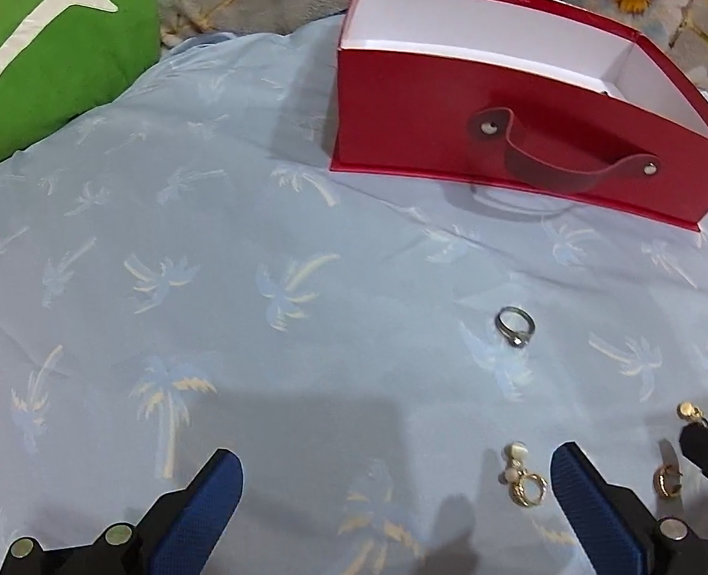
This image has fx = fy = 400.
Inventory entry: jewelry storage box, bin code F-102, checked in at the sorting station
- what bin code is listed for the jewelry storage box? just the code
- F-102
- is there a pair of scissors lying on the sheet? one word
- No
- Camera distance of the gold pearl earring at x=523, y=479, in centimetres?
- 13.6 cm.
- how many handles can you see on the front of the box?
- one handle
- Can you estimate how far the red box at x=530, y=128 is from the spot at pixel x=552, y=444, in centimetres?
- 19.0 cm.
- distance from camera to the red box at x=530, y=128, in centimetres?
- 22.3 cm.
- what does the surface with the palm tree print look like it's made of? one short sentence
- It looks like woven fabric, probably a bedsheet.
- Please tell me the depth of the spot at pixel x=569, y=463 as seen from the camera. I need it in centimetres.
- 8.9 cm.
